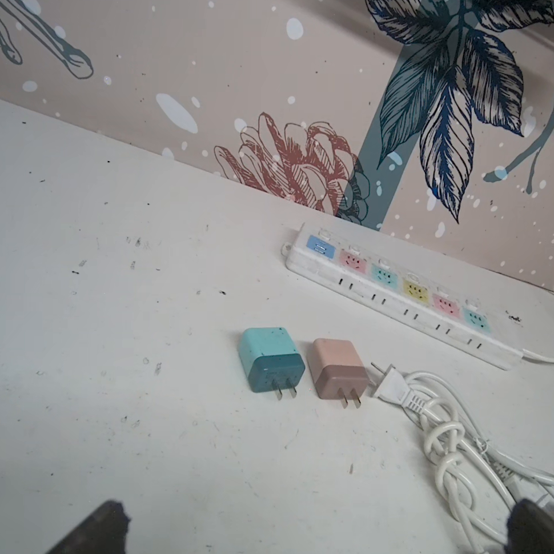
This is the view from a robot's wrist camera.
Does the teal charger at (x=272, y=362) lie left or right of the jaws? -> left
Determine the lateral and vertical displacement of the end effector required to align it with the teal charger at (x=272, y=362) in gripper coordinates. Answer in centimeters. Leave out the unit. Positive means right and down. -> -2.9, 8.6
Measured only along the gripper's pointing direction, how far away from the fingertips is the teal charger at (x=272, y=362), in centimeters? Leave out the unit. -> 18.3
